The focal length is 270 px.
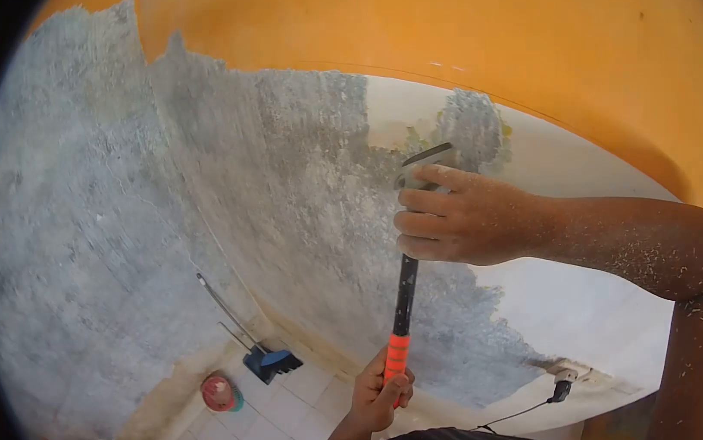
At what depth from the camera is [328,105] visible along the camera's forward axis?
34.5cm

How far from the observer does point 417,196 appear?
22.1 cm

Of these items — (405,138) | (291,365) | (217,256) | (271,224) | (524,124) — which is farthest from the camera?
(291,365)

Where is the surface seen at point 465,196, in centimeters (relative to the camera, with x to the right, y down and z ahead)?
(9.4, -2.1, 20.7)

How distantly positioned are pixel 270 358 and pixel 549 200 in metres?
1.98

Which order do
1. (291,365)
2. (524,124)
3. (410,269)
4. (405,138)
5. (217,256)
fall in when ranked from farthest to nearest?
(291,365), (217,256), (405,138), (410,269), (524,124)

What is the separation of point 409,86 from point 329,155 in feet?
0.58

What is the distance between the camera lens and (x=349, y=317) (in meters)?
0.81

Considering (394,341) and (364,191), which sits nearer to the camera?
(394,341)

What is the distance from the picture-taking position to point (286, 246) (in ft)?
2.43

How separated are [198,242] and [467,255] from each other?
1.33 m

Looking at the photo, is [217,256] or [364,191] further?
[217,256]

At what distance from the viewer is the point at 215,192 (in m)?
0.86

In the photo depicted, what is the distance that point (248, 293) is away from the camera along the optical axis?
63.32 inches

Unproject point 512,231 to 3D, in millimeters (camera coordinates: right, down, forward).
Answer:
(133, 9, 191)

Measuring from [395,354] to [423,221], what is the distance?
16.6 cm

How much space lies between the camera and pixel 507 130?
22.3cm

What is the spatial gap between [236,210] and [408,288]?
709 millimetres

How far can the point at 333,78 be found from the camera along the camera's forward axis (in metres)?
0.31

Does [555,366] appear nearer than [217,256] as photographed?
Yes

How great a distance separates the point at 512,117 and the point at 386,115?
0.490ft

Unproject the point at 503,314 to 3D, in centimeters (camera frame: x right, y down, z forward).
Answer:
(26.3, 16.4, 38.8)

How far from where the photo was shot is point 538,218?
17.8 centimetres
